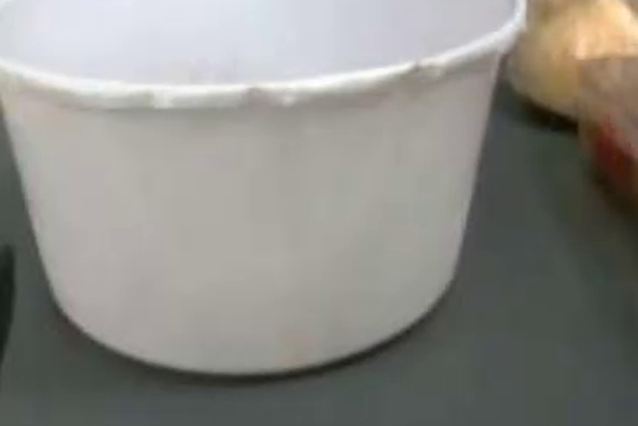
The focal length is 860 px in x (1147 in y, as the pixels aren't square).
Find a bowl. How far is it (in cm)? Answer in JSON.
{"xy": [248, 139], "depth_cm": 28.5}
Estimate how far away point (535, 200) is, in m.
0.45
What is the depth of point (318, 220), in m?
0.30
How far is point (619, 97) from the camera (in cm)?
43.9
